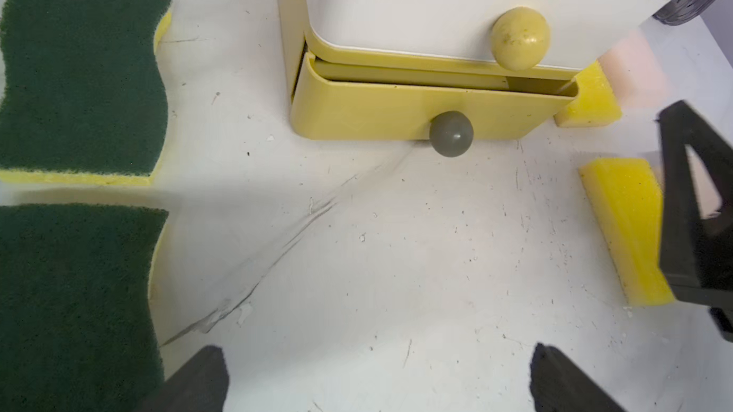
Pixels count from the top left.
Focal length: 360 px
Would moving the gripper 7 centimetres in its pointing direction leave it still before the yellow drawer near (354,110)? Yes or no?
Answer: yes
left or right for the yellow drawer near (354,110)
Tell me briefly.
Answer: To reach the yellow drawer near (354,110), the hand has to go left.
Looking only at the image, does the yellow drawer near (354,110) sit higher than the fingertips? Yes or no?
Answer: Yes.
